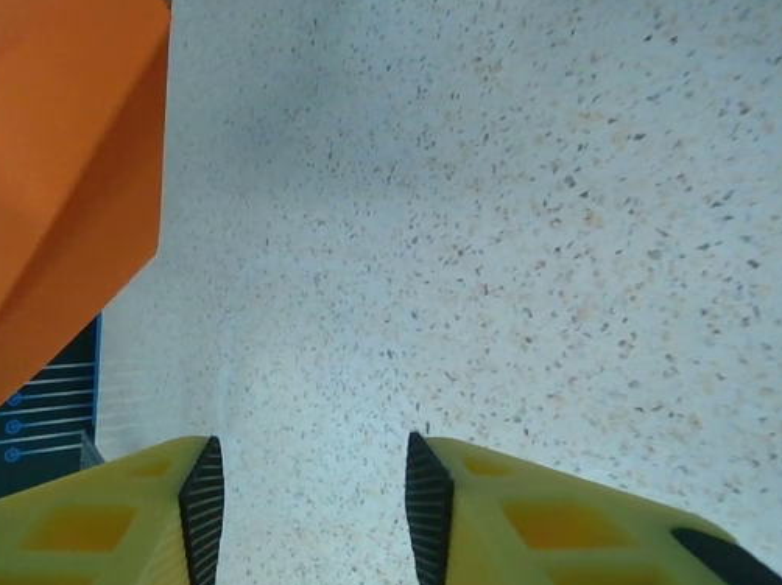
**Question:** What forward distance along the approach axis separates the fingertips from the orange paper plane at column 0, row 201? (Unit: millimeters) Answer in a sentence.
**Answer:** To be level with the orange paper plane at column 0, row 201, the gripper must still advance 98 mm.

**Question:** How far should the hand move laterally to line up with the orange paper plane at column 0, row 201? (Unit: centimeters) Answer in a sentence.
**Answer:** Seen from the wrist camera, the orange paper plane at column 0, row 201 is offset from the fingertips by 9.3 cm to the left.

